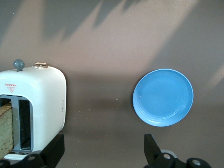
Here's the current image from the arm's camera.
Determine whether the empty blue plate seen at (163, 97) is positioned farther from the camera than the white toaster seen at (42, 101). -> Yes.
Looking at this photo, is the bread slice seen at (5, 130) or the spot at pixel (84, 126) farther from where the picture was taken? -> Comparing the bread slice seen at (5, 130) with the spot at pixel (84, 126), the object at greater depth is the spot at pixel (84, 126).
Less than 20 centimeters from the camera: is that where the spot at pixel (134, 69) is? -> No.
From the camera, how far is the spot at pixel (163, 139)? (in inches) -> From the lens, the spot at pixel (163, 139) is about 19.8 inches away.
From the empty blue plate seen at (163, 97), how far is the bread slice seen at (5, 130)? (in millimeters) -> Straight-line distance, the empty blue plate seen at (163, 97) to the bread slice seen at (5, 130): 445 millimeters.
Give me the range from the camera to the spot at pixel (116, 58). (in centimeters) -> The distance between the lens and the spot at pixel (116, 58) is 44.3 centimeters.
